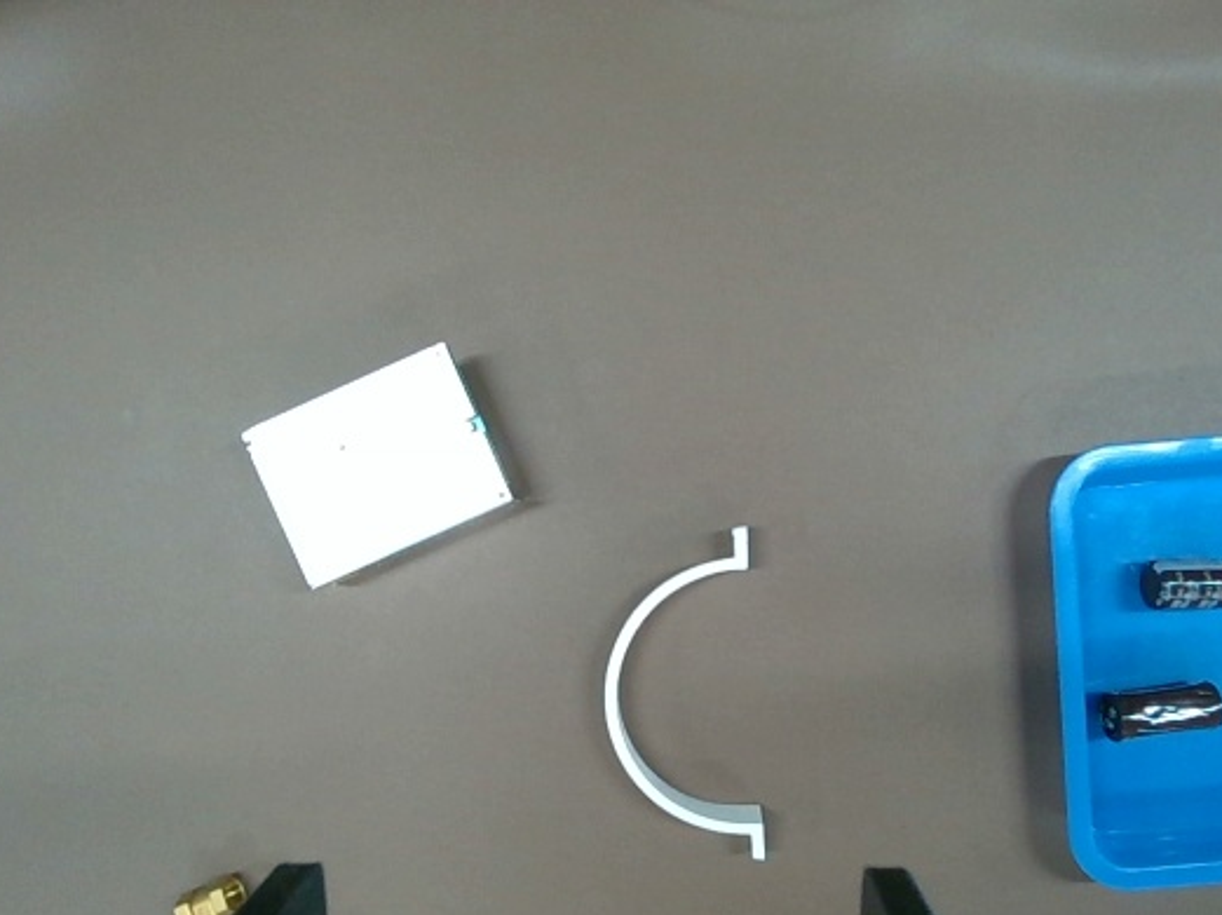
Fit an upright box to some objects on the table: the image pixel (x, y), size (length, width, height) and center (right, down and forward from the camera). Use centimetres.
white curved plastic bracket: [716, 817]; [19.8, 9.0, 2.7]; [4.1, 14.4, 53.6] cm

